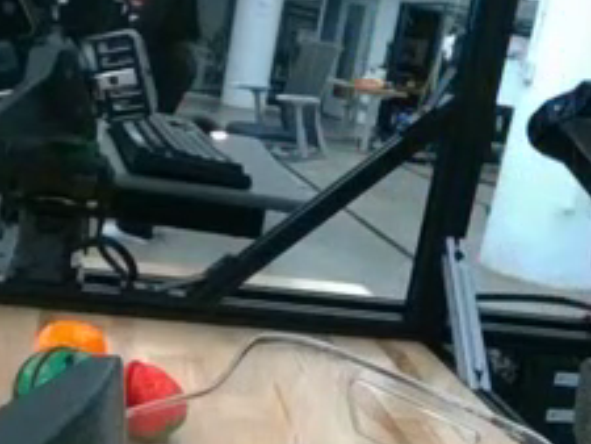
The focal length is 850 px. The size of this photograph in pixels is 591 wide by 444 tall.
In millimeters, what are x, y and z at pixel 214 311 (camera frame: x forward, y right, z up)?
(634, -61, -67)

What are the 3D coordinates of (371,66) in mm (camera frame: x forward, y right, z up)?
(3989, 350, 717)

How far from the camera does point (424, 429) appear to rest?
51.7 cm

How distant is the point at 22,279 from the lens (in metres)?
0.60

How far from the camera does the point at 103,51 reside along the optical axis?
567 mm

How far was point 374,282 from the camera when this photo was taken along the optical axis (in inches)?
31.42

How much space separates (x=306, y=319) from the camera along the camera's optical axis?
65.8cm

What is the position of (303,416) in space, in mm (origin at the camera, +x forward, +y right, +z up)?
(504, 4, -116)

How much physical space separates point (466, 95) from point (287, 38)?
3.26 meters

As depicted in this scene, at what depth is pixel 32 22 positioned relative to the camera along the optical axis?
1.703ft

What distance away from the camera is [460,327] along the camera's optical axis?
66.8 centimetres

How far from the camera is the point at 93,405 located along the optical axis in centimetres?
9.0

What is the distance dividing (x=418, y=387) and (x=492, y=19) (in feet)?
1.11

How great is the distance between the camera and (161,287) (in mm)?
649
